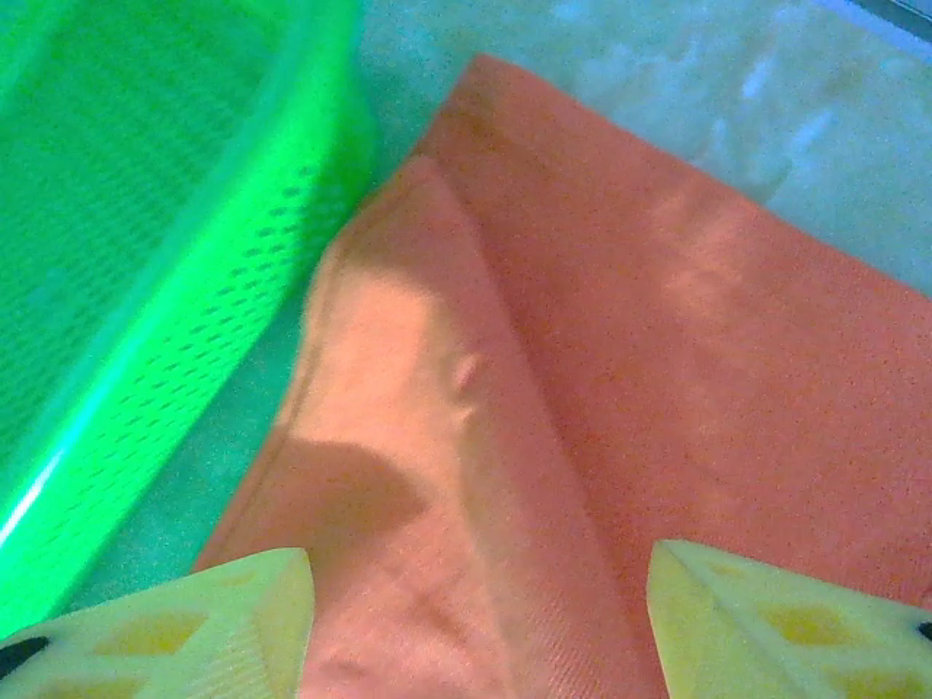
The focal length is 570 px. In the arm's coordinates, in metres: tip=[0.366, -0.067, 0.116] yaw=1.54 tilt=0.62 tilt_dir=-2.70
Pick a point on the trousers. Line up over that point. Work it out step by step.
Trousers: pixel (654, 363)
Where the gripper would land: (572, 489)
Gap right in the picture ≈ 0.028 m
Gap up in the picture ≈ 0.041 m
Picture right, in the arm's axes = (cos(yaw), sin(yaw)) = (cos(1.54), sin(1.54)) = (0.031, 1.000)
Picture up, in the arm's axes = (-sin(yaw), cos(yaw)) = (-1.000, 0.031)
Move = gap right × picture right + gap up × picture up = 0.028 × (0.031, 1.000) + 0.041 × (-1.000, 0.031) = (-0.040, 0.029) m
Target = tip + move = (0.366, -0.067) + (-0.040, 0.029) = (0.326, -0.038) m
Length of the move = √((-0.040)² + 0.029²) = 0.049 m
Already lined up (within 0.02 m)? 0.049 ≥ 0.02, so no
